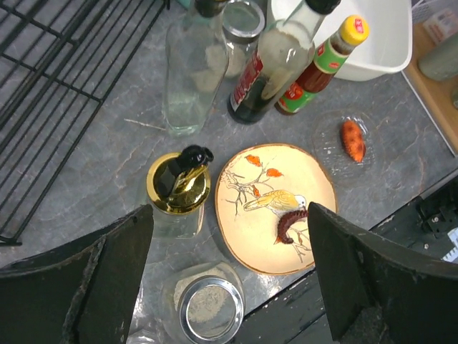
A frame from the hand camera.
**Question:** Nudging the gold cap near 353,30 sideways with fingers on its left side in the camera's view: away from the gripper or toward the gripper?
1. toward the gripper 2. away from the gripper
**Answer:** 2

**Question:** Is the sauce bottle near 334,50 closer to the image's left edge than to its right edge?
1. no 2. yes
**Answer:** 1

